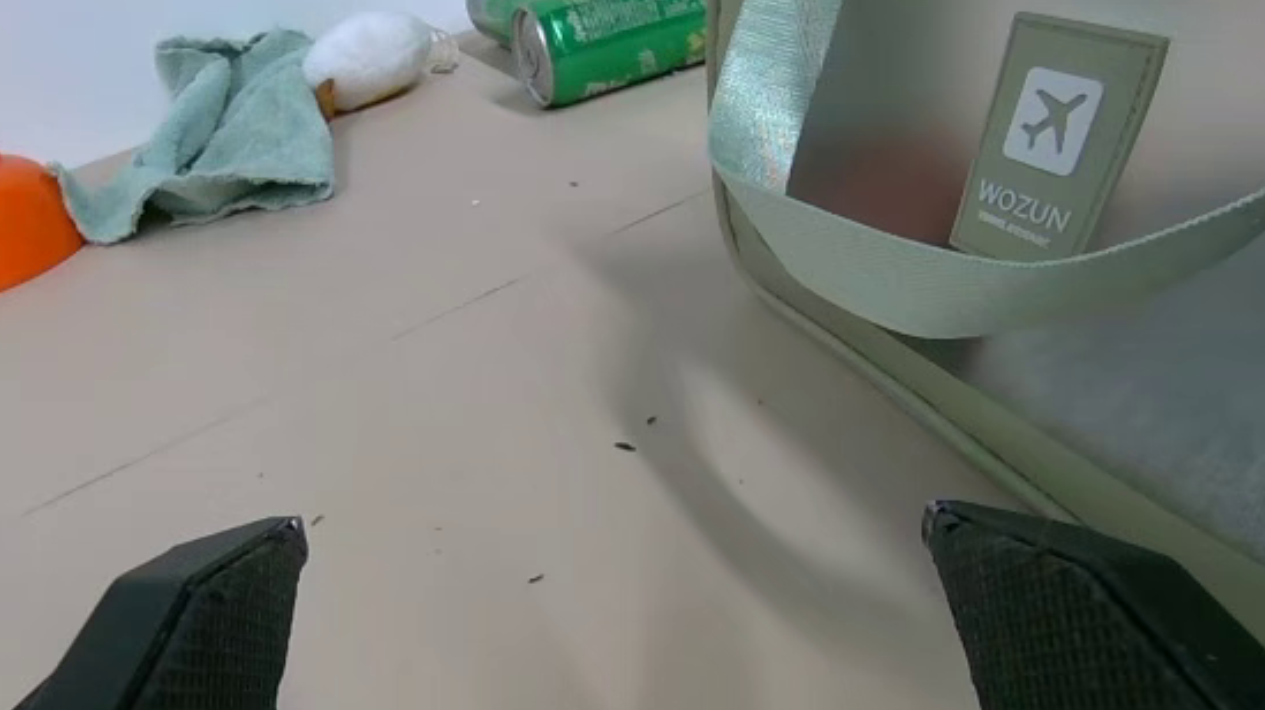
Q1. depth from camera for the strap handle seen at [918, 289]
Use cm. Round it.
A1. about 16 cm

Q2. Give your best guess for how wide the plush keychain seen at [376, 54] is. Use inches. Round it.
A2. about 2 in

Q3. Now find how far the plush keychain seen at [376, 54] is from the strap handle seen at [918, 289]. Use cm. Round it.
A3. about 46 cm

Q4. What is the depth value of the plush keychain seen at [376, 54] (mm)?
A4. about 533 mm

